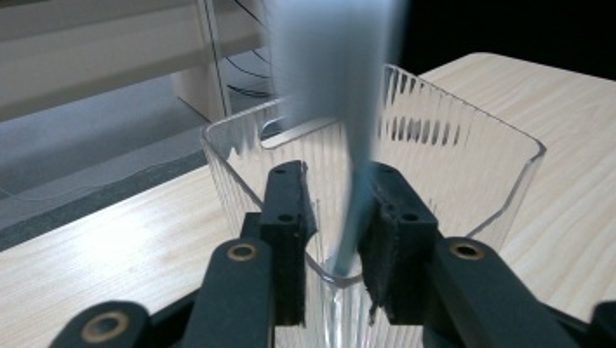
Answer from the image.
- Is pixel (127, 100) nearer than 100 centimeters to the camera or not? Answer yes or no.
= No
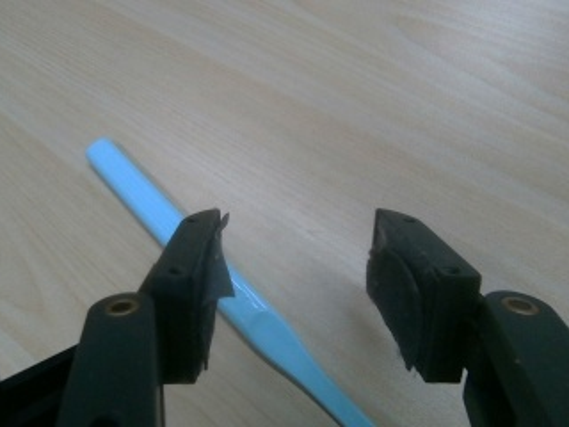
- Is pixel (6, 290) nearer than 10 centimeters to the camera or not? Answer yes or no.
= No
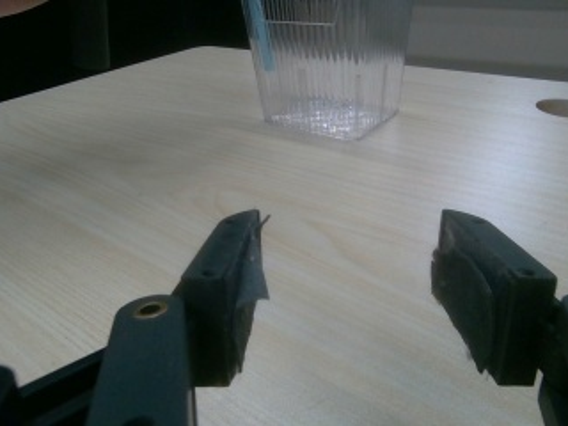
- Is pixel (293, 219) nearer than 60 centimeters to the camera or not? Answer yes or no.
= Yes
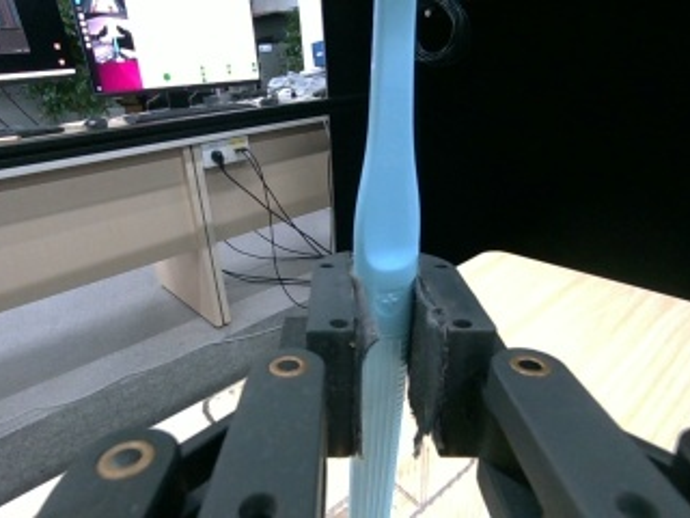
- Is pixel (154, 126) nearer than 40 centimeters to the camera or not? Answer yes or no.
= No
